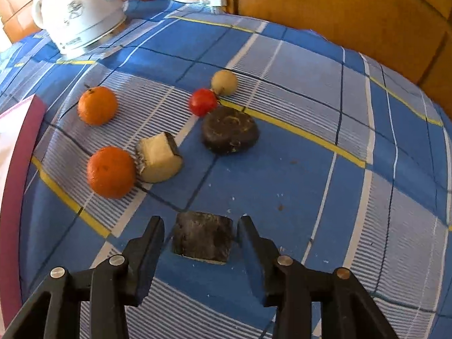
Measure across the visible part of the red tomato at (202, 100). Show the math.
Actual size ≈ 2.6 cm
Opposite edges: (190, 110), (214, 93)
Size in the image = √((214 − 190)² + (110 − 93)²) = 29 px
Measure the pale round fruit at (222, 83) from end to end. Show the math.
Actual size ≈ 2.6 cm
Opposite edges: (210, 83), (238, 83)
Size in the image = 238 − 210 = 28 px
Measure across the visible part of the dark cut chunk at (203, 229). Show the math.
Actual size ≈ 2.7 cm
Opposite edges: (196, 260), (207, 212)
Size in the image = √((207 − 196)² + (260 − 212)²) = 49 px
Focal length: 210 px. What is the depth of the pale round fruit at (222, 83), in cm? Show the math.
Depth = focal length × actual size / size in the image = 210 × 2.6 / 28 = 19.5 cm
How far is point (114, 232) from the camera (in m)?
0.141
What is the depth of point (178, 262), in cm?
12.9
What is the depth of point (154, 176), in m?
0.143
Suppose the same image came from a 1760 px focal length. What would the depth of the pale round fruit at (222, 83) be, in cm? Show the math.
Depth = focal length × actual size / size in the image = 1760 × 2.6 / 28 = 163.4 cm
